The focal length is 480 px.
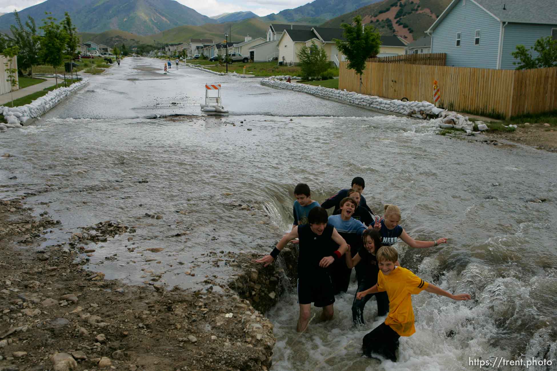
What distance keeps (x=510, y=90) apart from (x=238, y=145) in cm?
1100

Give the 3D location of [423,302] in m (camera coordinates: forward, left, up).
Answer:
(6.44, -1.92, -1.56)

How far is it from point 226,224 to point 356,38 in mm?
23195

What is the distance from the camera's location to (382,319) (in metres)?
6.23

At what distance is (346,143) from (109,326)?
12.0 m

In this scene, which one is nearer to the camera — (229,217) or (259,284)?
(259,284)

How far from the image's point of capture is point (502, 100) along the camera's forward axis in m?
19.1

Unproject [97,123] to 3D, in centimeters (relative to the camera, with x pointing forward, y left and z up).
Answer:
(1875, 701, 239)

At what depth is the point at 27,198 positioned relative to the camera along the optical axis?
887 centimetres

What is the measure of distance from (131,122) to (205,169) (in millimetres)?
8801

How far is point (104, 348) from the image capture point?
14.6ft

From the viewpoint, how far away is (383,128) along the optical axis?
19.0 metres

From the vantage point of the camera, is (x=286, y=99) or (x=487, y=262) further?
(x=286, y=99)

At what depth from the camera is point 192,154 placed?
13500 millimetres

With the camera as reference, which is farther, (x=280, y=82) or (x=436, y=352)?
(x=280, y=82)

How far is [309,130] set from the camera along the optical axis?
60.3ft

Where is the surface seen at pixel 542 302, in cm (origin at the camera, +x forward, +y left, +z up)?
(600, -327, -145)

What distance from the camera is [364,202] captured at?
6.78 meters

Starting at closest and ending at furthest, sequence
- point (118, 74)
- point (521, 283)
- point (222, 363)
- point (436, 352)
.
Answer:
point (222, 363), point (436, 352), point (521, 283), point (118, 74)

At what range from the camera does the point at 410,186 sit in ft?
36.5

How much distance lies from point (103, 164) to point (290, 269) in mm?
6746

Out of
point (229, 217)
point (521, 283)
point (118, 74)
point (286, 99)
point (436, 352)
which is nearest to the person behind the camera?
point (436, 352)

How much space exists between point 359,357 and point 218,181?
6.18 m
